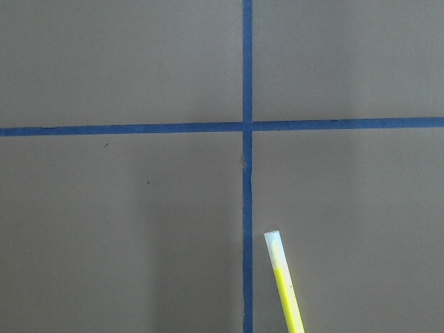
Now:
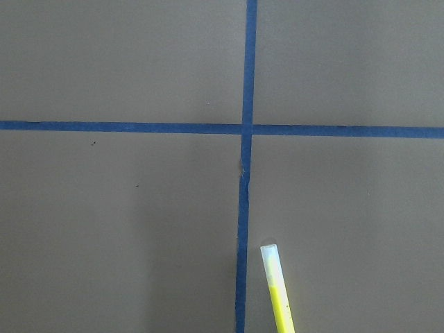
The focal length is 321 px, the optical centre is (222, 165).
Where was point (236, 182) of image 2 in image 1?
[240, 175]
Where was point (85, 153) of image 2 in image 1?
[98, 154]
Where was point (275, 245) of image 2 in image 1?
[277, 231]
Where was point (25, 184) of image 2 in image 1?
[43, 185]
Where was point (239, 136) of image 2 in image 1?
[240, 132]
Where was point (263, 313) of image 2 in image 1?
[269, 295]
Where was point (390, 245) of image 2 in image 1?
[382, 226]
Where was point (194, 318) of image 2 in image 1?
[206, 302]
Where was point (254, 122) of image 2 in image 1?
[253, 119]
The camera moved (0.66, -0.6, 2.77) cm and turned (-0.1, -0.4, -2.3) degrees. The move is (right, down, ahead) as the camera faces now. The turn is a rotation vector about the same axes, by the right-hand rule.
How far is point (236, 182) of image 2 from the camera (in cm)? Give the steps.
Match in image 1: (240, 175)
Lens distortion: small
With the camera's turn undone = (240, 175) rotated by (0.1, 0.4, 2.3) degrees = (242, 175)
Parallax in y = 175 − 182 = -7 px, too small to triangulate
Estimated depth ≈ 31.6 cm
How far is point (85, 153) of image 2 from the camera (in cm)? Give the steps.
Match in image 1: (98, 154)
Lens distortion: small
With the camera's turn undone = (98, 154) rotated by (0.1, 0.4, 2.3) degrees = (101, 149)
Parallax in x = 101 − 85 = 16 px
Pixels from centre = 101 − 222 = -121 px
Depth = (focal length × move right − pixels from centre × move ahead) ÷ parallax = (321 × 0.66 − (-121) × 2.77) ÷ 16 = (211.86 − (-335.17)) ÷ 16 = 547.03 ÷ 16 = 34.2 cm
